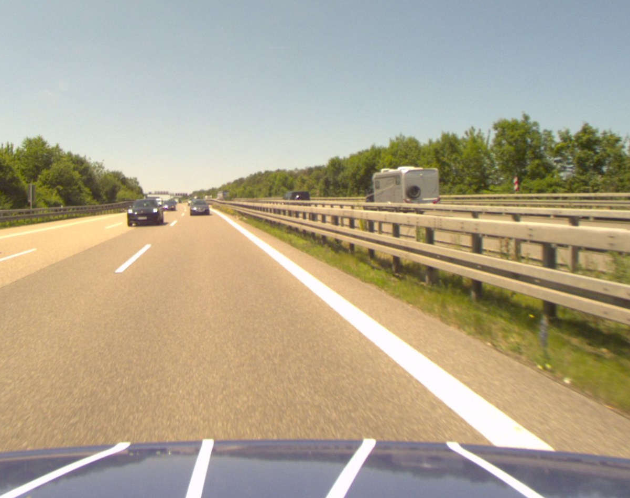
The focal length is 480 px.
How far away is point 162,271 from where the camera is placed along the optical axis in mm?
10357

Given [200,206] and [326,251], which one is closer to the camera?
[326,251]

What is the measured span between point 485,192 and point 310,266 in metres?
36.7

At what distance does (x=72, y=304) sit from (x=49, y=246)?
10.9m

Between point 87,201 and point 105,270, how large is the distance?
51544mm

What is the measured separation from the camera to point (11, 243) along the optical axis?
56.4 ft

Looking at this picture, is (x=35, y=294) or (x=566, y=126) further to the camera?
(x=566, y=126)

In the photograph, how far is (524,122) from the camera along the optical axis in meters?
40.6

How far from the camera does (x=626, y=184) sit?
3274 centimetres

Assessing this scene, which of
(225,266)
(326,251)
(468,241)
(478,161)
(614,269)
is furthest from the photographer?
(478,161)

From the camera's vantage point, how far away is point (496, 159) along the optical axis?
44617 mm

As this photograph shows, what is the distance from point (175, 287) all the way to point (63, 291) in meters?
2.07

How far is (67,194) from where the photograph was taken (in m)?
51.2

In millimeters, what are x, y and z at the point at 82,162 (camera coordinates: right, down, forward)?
(-33209, -12062, 61332)

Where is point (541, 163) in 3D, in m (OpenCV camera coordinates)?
(17.27, -7.07, 42.99)

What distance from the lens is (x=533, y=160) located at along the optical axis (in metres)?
42.0

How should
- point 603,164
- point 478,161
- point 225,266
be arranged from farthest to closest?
point 478,161, point 603,164, point 225,266

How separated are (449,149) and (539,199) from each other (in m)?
14.2

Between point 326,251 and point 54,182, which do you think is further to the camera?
point 54,182

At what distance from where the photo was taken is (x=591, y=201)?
3159cm

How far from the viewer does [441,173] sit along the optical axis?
87.7ft

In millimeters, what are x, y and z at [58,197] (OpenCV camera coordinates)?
(-27897, -5290, 46676)

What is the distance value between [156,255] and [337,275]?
5.70 metres
